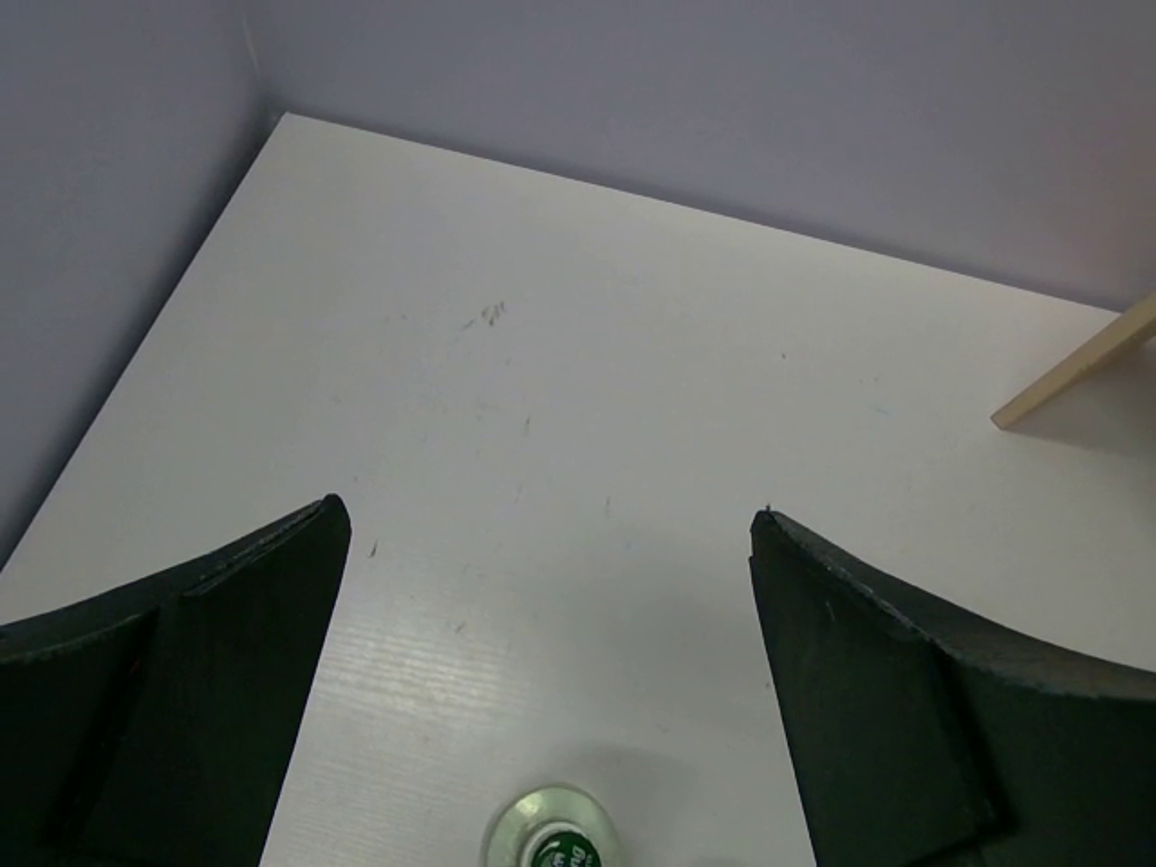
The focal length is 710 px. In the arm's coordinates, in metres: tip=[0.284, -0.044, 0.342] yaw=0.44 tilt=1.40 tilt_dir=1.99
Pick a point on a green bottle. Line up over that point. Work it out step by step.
Green bottle: pixel (555, 826)
Going straight down, the gripper lands at: (488, 729)
Offset right in the image: about 0.024 m
Offset up in the image: about -0.054 m
Image right, in the arm's axes = (cos(yaw), sin(yaw)) = (cos(0.44), sin(0.44)) = (0.905, 0.426)
Image up, in the arm's axes = (-sin(yaw), cos(yaw)) = (-0.426, 0.905)
Move = offset right * image right + offset up * image up = 0.024 * (0.905, 0.426) + (-0.054) * (-0.426, 0.905) = (0.045, -0.039) m
Goal = tip + move = (0.284, -0.044) + (0.045, -0.039) = (0.329, -0.083) m
Distance to move = sqrt(0.045^2 + (-0.039)^2) = 0.060 m
Already lined up (within 0.02 m)? 0.060 >= 0.02, so no
